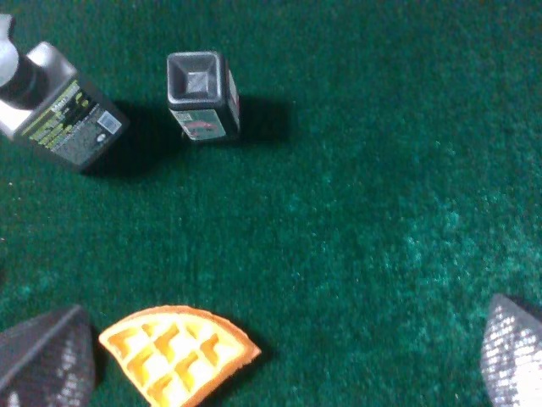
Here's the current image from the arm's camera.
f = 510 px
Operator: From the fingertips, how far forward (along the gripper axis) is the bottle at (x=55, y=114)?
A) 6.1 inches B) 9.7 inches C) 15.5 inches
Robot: B)
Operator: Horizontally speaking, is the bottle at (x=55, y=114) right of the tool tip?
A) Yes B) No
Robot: B)
